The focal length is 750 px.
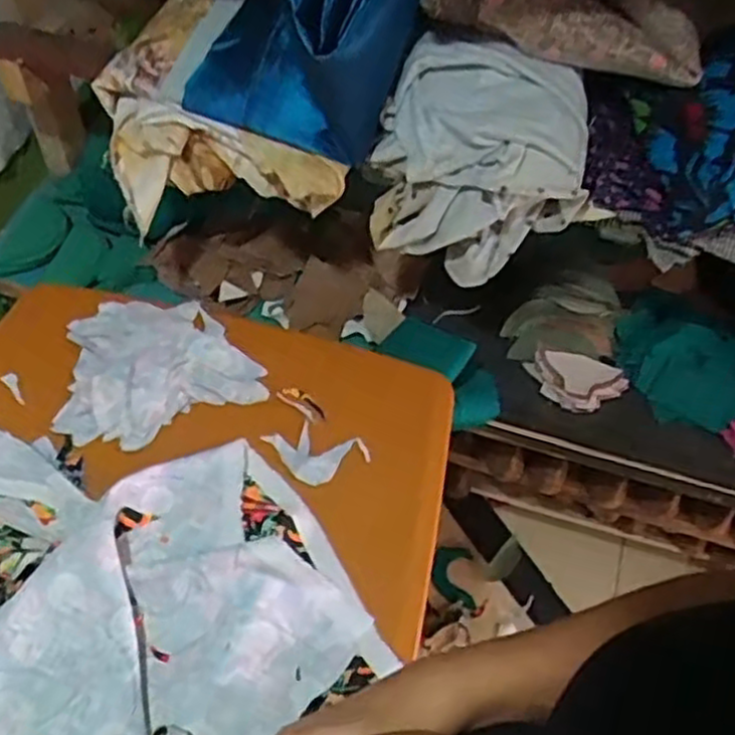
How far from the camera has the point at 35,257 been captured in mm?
940

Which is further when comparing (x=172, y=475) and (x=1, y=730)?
(x=172, y=475)

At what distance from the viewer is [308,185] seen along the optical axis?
2.281ft

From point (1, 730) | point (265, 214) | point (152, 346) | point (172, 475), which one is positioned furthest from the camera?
point (265, 214)

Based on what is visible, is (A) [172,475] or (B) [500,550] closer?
(A) [172,475]

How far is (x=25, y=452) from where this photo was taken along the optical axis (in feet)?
2.196

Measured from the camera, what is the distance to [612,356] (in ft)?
2.939

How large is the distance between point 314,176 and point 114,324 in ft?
0.859

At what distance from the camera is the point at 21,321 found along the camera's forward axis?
0.753m

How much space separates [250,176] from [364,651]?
1.440 feet

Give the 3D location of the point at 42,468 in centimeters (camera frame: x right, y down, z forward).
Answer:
(-29.1, 9.0, 66.4)

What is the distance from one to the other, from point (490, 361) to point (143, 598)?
48.4 centimetres

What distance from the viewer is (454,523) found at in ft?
4.613

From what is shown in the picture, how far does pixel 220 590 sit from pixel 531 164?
43.4cm

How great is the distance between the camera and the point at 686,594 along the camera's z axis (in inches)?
15.71

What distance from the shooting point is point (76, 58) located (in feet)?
2.795

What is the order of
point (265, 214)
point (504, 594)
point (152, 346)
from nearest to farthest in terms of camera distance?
point (152, 346) < point (265, 214) < point (504, 594)

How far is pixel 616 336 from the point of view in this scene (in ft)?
2.941

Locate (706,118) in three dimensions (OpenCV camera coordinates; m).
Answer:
(0.301, -0.222, 0.664)

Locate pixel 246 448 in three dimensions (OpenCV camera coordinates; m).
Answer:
(-0.112, 0.076, 0.694)

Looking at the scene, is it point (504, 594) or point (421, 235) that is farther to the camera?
point (504, 594)

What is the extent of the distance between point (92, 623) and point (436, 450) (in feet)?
1.191

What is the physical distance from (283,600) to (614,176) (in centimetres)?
47.1
